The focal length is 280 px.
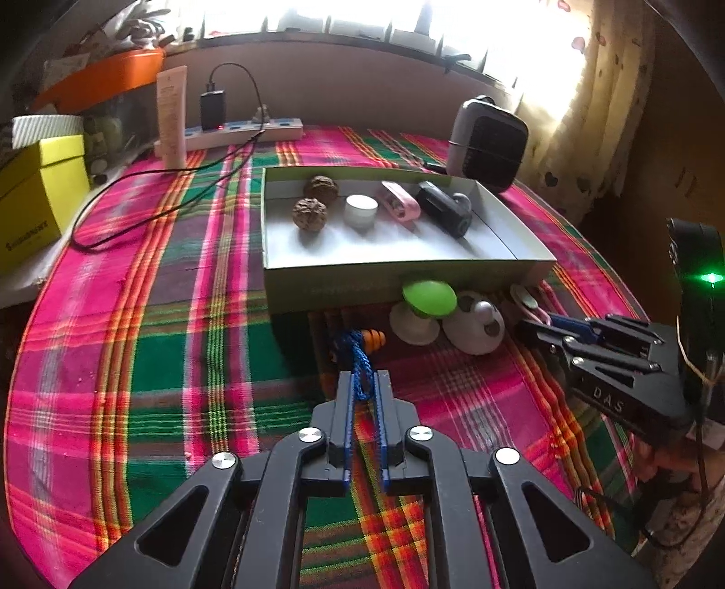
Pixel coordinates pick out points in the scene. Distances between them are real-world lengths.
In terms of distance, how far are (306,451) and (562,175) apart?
0.954 m

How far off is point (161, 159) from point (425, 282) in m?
0.444

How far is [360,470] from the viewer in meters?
0.115

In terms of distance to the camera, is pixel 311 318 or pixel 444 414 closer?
pixel 444 414

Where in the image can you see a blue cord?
[360, 367]

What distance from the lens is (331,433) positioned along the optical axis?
0.263 feet

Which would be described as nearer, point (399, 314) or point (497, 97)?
point (399, 314)

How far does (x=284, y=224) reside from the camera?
0.730 feet

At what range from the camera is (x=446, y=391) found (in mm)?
150

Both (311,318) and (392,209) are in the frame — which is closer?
(311,318)

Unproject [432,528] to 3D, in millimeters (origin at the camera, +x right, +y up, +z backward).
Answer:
(16, -49, -46)

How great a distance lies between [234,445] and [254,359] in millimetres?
49

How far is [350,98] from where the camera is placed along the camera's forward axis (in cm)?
50.9

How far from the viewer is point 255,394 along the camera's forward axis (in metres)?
0.131

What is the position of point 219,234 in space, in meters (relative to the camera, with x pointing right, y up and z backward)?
(-0.119, 0.061, -0.206)

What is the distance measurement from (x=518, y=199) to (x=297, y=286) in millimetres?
434

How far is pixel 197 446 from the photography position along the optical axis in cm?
10.6

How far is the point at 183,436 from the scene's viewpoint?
107 mm
